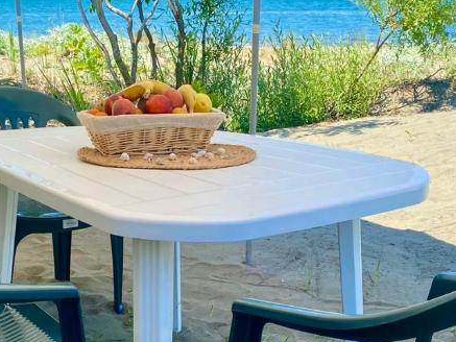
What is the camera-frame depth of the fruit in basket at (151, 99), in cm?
228.3
